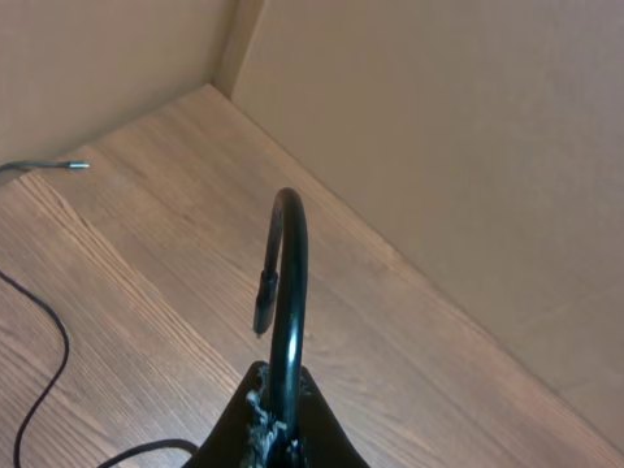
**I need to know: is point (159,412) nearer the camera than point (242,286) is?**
yep

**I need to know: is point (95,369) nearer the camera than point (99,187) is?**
yep

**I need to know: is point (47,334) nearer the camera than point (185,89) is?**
yep

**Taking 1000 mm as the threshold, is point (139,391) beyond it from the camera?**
nope

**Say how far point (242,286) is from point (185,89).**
426 mm

